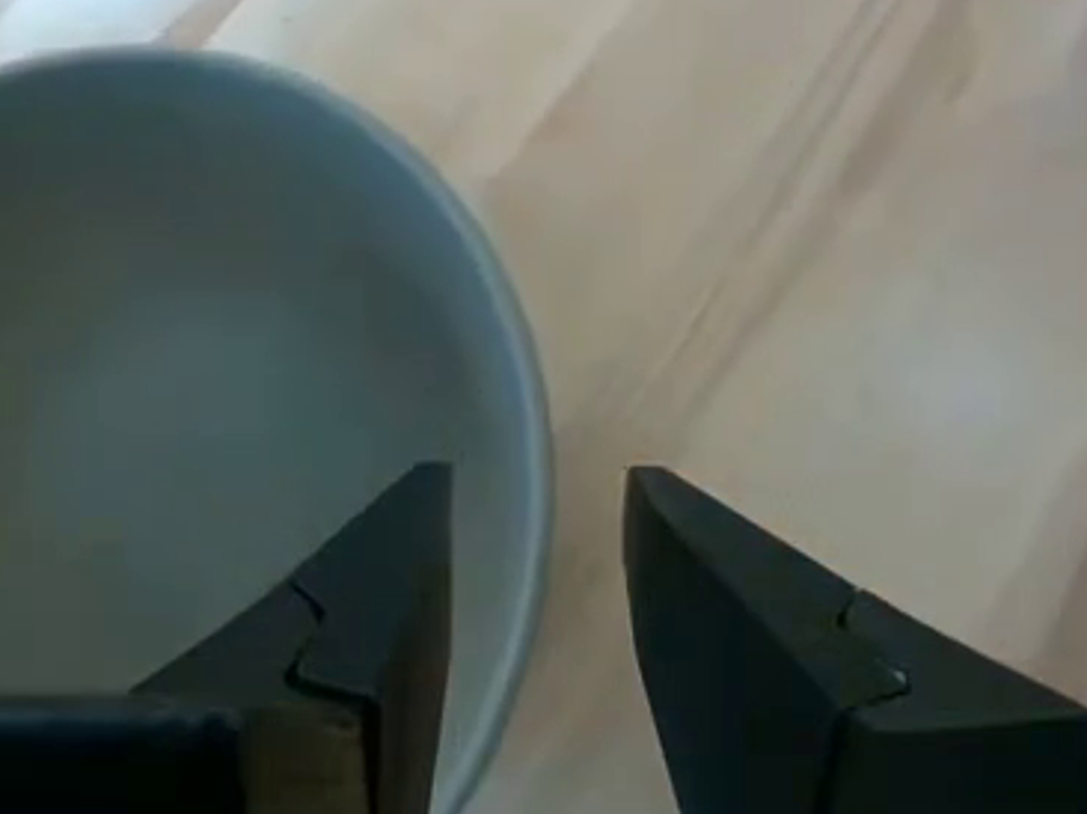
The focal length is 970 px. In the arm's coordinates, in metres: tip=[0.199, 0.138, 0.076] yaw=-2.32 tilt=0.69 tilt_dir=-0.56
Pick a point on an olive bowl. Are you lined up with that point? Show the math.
Olive bowl: at (78, 429)
Where the gripper would land, going straight down: (590, 584)
Error right in the image ≈ -0.097 m
Error up in the image ≈ 0.028 m
Image right, in the arm's axes = (cos(yaw), sin(yaw)) = (cos(-2.32), sin(-2.32)) = (-0.681, -0.732)
Image up, in the arm's axes = (-sin(yaw), cos(yaw)) = (0.732, -0.681)
Move = error right × image right + error up × image up = -0.097 × (-0.681, -0.732) + 0.028 × (0.732, -0.681) = (0.087, 0.052) m
Goal = tip + move = (0.199, 0.138) + (0.087, 0.052) = (0.286, 0.190) m
Length of the move = √(0.087² + 0.052²) = 0.101 m
Lined up (within 0.02 m)? 0.101 ≥ 0.02, so no
